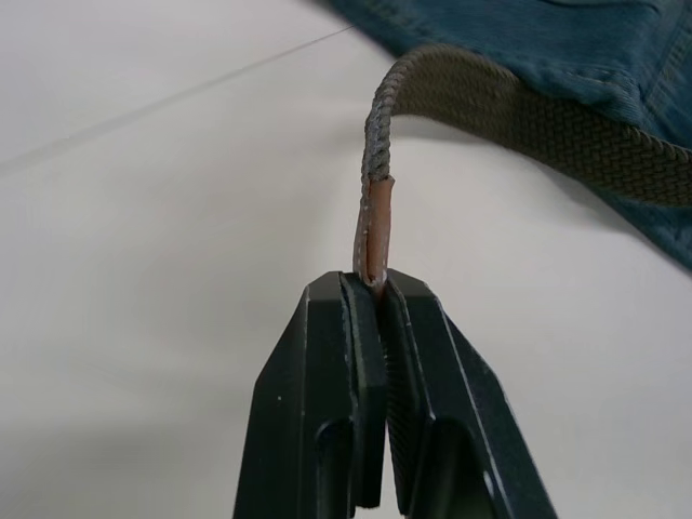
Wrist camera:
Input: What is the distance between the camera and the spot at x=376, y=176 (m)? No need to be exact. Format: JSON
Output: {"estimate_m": 0.09}
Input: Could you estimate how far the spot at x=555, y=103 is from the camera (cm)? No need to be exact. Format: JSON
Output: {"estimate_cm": 20}
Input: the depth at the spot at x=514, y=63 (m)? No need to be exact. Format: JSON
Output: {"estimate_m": 0.20}
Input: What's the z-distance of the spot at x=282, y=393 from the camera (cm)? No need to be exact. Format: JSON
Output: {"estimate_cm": 6}
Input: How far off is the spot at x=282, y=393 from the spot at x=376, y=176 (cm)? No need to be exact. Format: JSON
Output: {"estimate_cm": 5}
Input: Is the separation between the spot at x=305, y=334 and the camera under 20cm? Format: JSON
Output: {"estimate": true}
